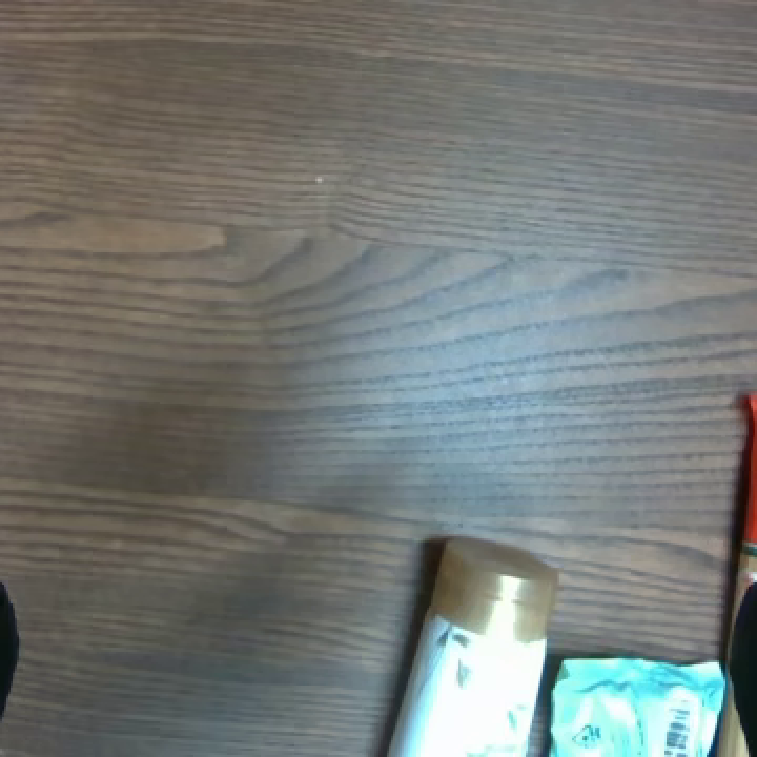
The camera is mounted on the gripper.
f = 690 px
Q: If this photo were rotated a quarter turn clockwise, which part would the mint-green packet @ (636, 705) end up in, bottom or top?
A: bottom
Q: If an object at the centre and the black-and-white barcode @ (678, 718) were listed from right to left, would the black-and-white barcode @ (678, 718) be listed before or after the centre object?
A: before
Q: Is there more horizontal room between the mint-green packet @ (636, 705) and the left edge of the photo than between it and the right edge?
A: yes
